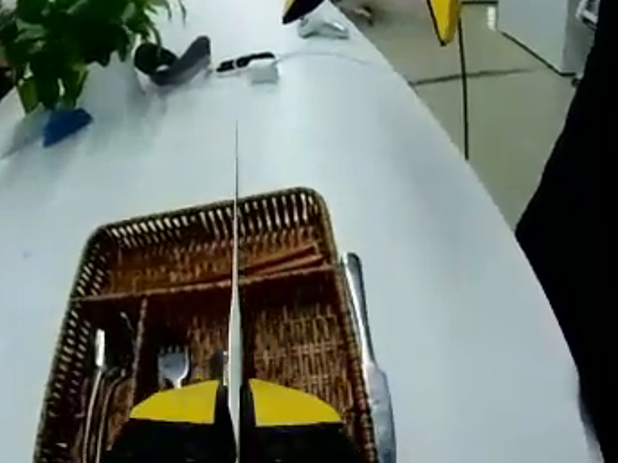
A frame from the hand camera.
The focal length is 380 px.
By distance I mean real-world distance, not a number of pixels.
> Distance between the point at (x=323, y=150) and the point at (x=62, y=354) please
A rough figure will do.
It's about 15 inches.
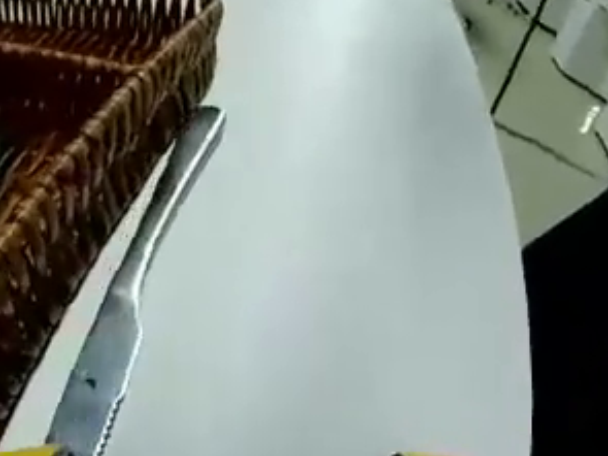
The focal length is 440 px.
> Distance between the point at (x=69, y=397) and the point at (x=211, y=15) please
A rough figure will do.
It's about 7 inches.
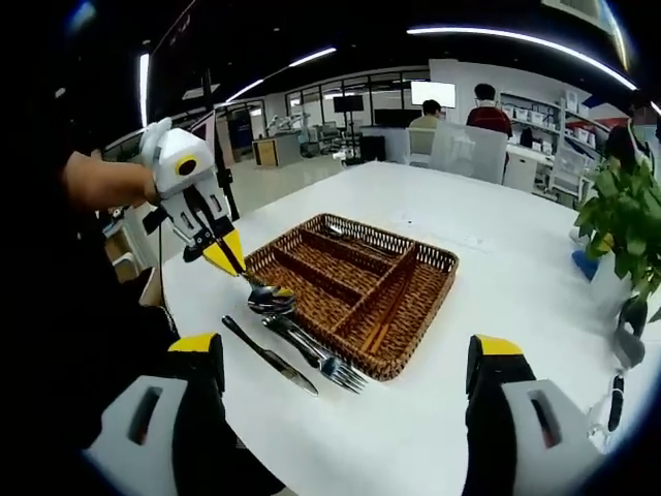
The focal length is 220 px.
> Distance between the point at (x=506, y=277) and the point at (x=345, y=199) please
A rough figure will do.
It's about 23 inches.
